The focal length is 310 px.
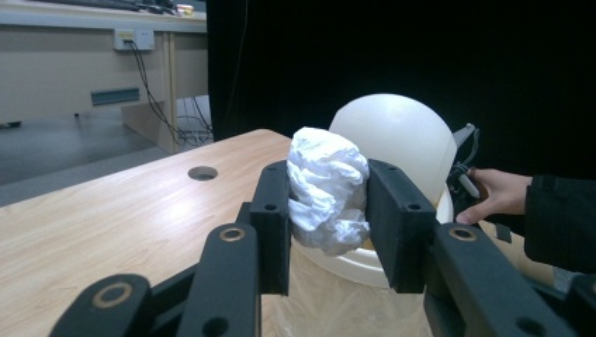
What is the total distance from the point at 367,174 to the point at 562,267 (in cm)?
36.7

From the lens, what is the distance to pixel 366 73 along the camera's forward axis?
3.682ft

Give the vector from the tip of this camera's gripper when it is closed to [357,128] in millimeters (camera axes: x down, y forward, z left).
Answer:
(-37, 111, -34)

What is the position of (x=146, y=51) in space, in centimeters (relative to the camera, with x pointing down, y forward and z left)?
(-55.8, 143.9, 71.9)

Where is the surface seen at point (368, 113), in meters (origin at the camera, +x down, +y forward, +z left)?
(-0.041, 0.223, -0.052)

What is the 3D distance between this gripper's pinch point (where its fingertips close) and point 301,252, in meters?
0.116

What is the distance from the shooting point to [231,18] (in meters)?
1.402

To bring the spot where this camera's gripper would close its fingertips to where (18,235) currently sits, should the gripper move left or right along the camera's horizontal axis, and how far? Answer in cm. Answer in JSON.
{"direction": "left", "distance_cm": 33.9}

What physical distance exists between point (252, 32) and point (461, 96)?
942 millimetres

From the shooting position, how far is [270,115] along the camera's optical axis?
4.944ft

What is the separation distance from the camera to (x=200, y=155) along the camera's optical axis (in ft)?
1.948

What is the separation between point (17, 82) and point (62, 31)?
0.841ft

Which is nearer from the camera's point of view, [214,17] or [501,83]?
[501,83]

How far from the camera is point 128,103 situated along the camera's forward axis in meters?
1.482

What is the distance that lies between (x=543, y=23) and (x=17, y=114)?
5.878ft

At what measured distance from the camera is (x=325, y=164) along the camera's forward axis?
9.4cm

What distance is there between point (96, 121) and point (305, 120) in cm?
155.4

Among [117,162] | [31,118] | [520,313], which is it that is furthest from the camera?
[117,162]

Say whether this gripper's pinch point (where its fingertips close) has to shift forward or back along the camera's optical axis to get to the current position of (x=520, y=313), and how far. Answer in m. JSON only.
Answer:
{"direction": "back", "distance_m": 0.068}

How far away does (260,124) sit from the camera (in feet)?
5.261

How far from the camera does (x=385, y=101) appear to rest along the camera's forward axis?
0.221 meters

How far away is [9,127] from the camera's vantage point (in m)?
1.807

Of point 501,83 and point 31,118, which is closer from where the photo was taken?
point 501,83

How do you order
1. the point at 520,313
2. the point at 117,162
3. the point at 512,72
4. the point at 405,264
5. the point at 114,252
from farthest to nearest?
the point at 117,162 → the point at 512,72 → the point at 114,252 → the point at 405,264 → the point at 520,313

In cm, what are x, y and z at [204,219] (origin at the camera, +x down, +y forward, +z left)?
(7.2, 43.0, 13.2)

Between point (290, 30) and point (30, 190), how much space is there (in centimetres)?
133.8
